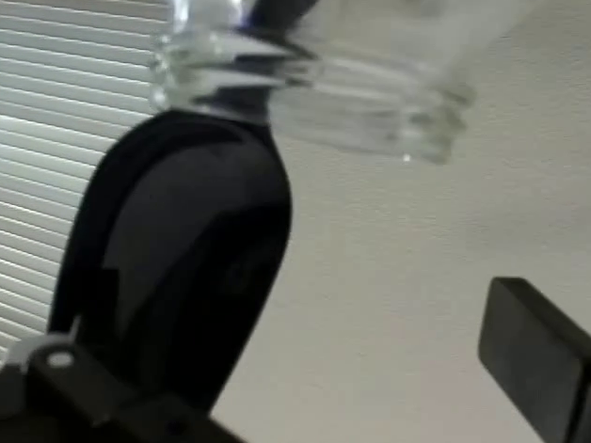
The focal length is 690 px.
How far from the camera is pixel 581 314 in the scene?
76.2cm

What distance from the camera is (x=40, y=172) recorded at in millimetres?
1007

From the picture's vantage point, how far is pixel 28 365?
0.108 meters

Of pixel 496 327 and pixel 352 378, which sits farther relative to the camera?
pixel 352 378

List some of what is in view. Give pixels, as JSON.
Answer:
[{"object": "jar", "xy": [378, 100]}]

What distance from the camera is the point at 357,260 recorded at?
2.708ft

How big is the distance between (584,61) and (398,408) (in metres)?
0.418

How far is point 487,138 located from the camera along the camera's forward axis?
78.0 cm

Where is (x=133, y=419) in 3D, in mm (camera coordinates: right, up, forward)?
(-22, -27, 90)

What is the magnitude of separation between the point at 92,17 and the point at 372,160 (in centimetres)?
46.3

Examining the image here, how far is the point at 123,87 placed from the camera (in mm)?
952

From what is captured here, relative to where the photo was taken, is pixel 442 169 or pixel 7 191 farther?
pixel 7 191

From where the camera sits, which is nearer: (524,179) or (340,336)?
(524,179)

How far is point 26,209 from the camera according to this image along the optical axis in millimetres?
1017

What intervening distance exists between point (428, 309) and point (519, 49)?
29.3 cm

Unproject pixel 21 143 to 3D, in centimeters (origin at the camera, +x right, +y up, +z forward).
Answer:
(-42.3, 12.1, 101.6)

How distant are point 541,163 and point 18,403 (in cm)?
72.8

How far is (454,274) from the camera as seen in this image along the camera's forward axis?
0.794 metres
